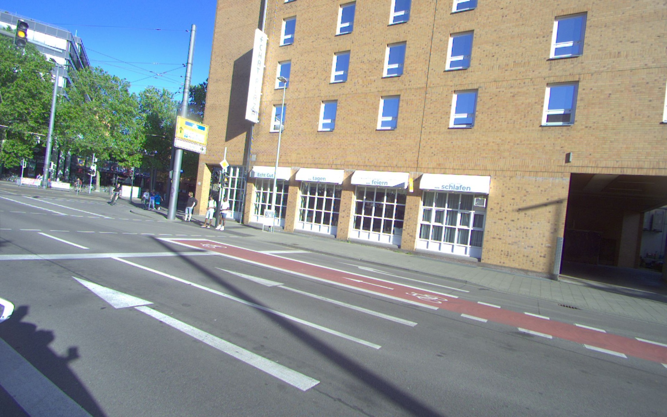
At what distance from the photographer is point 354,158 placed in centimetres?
1924

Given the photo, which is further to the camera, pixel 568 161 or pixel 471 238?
pixel 471 238

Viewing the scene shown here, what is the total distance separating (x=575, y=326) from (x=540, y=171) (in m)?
9.19

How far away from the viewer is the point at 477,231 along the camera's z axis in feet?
52.9

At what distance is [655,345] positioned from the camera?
643 cm

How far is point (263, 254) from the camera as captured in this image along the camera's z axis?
11.7 meters

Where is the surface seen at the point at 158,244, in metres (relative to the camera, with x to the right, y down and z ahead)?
(-5.53, 0.80, 10.72)

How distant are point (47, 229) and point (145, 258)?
17.1ft

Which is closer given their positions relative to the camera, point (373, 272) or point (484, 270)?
point (373, 272)

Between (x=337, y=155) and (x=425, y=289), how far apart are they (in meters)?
12.2

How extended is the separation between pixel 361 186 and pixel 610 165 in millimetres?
10960

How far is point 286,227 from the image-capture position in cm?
2148

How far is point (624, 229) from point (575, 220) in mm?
3121

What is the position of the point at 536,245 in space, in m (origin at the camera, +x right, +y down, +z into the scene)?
(8.54, 1.11, 14.49)

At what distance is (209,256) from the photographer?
9.74 metres

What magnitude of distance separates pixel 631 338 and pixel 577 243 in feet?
71.2

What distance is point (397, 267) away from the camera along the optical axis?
12680 mm

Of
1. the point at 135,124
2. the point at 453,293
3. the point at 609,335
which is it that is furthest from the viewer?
the point at 135,124

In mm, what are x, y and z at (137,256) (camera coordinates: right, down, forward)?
(-4673, 890, 8111)

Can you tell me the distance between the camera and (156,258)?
831 cm

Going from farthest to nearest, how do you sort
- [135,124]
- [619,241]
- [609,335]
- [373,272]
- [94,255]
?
[135,124]
[619,241]
[373,272]
[94,255]
[609,335]

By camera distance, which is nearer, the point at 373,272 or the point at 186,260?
the point at 186,260

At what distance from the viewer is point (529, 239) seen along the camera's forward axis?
14.7 metres
